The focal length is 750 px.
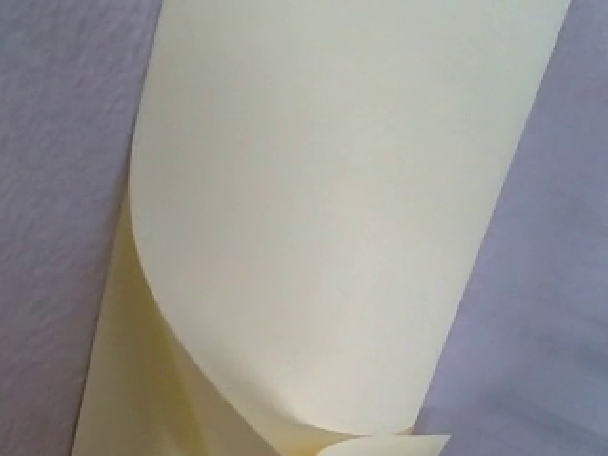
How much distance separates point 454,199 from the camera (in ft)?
0.47

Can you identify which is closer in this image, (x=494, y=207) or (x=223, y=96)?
(x=223, y=96)

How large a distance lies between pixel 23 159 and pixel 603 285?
9.49 inches

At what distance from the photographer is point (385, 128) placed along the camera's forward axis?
114 millimetres

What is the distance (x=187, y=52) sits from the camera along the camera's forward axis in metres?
0.08

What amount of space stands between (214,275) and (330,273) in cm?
2.8

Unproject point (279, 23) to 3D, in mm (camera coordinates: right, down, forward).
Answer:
(-3, -23, 87)

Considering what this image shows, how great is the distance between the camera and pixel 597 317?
282 mm

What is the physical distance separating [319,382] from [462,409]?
0.08 m

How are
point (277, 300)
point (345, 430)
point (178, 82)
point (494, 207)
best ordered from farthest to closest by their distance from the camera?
point (494, 207), point (345, 430), point (277, 300), point (178, 82)

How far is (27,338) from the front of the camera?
2.74 inches

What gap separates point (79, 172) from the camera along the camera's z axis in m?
0.07

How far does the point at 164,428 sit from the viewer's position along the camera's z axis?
0.09 m

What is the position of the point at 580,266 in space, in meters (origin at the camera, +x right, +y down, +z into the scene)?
(0.081, 0.012, 0.236)

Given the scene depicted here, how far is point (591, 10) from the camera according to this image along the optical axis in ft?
0.55

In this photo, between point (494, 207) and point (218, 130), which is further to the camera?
point (494, 207)

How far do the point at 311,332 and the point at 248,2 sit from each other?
0.175ft

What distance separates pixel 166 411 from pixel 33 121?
0.04m

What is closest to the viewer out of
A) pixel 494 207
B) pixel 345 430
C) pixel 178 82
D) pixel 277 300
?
pixel 178 82

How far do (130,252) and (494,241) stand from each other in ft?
0.35

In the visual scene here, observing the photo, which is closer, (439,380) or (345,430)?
(345,430)

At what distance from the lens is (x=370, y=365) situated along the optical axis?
137 mm

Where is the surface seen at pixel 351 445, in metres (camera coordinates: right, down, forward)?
(0.009, 0.041, 0.141)
